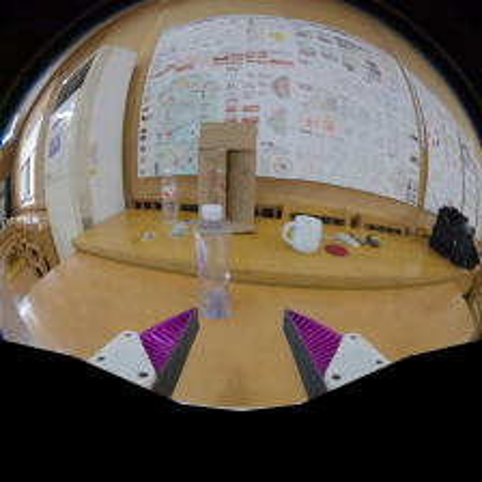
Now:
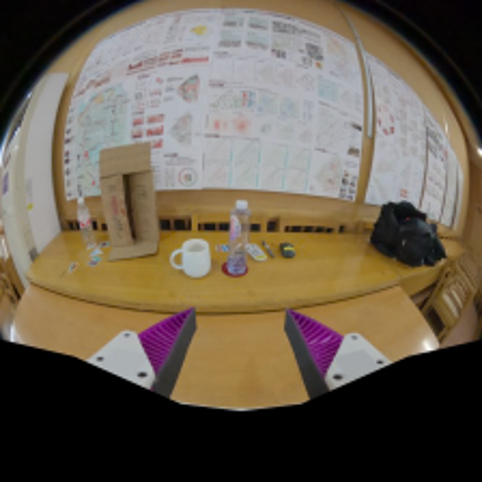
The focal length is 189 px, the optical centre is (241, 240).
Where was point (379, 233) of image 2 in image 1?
[437, 235]
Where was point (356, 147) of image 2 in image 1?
[415, 156]
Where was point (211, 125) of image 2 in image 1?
[304, 122]
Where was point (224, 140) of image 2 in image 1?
[316, 137]
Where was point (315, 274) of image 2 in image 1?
[399, 260]
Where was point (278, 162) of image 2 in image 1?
[360, 162]
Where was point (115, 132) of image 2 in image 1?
[205, 115]
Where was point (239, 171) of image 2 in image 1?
[329, 166]
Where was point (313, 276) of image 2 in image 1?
[398, 262]
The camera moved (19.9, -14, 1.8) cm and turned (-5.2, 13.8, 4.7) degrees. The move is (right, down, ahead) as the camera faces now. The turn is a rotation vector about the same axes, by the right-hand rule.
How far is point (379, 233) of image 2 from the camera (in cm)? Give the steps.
In image 1: (437, 235)
Lens distortion: too large to triangulate
Estimated depth: about 79.6 cm
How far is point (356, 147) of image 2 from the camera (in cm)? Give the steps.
In image 1: (415, 156)
Lens distortion: too large to triangulate
Estimated depth: about 77.6 cm
